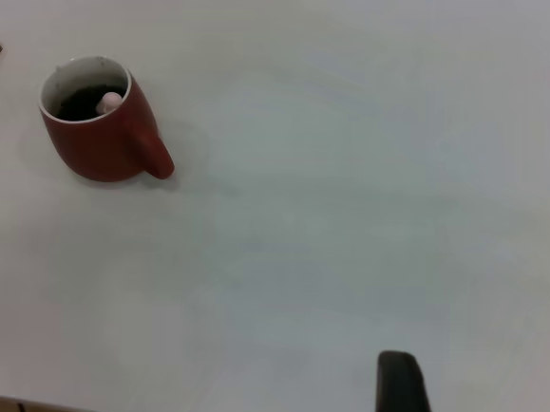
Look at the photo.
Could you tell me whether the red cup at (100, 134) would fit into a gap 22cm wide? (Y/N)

Y

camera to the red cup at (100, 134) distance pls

529mm

